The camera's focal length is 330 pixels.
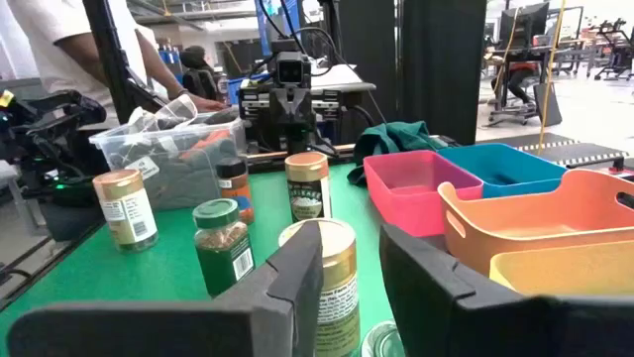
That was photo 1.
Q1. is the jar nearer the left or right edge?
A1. left

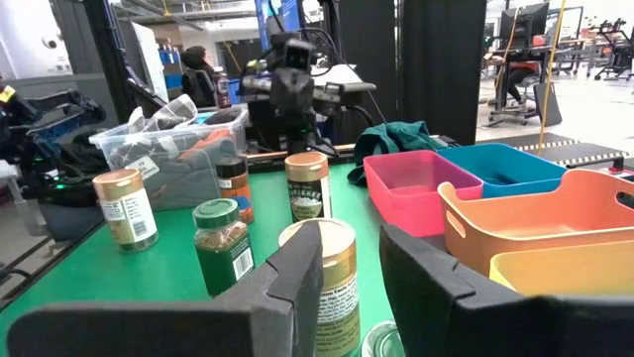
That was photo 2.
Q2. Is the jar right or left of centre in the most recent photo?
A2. left

